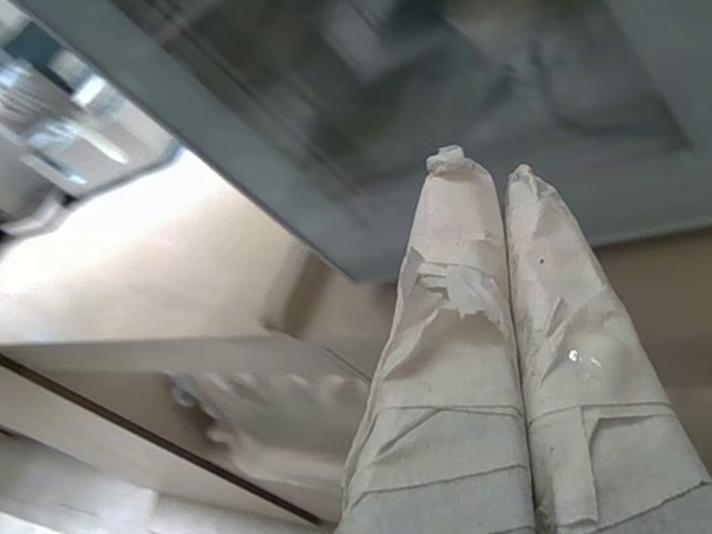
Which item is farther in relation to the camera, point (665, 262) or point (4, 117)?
point (4, 117)

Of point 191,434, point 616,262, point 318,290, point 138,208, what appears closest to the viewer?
point 616,262

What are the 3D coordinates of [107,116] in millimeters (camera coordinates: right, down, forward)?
(-357, -218, 1142)

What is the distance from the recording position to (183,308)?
0.876 m

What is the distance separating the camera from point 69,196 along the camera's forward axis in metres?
1.374

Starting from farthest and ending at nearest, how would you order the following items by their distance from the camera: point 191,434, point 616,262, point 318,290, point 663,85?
point 191,434 → point 318,290 → point 616,262 → point 663,85

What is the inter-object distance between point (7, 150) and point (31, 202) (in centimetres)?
14.6

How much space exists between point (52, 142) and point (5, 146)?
0.345 ft

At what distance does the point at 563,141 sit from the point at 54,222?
1.150 m

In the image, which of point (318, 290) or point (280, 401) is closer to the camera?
point (318, 290)

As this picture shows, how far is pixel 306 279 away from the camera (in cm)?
71.2

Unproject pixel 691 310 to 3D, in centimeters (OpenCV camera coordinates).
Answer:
(19.9, 2.6, 43.5)

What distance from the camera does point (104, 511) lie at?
253.9cm

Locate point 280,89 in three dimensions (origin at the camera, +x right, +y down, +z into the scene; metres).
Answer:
(-0.048, -0.115, 0.501)

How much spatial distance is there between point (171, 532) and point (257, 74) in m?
1.992

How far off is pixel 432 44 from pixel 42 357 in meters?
0.925

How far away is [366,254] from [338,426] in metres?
0.626

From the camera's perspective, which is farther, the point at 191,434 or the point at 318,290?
the point at 191,434

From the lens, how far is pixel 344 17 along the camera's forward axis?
43.0 centimetres

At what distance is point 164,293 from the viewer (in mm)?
933

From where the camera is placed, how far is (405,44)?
43.1 centimetres

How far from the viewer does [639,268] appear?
0.477 metres

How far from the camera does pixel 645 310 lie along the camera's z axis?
0.457 m
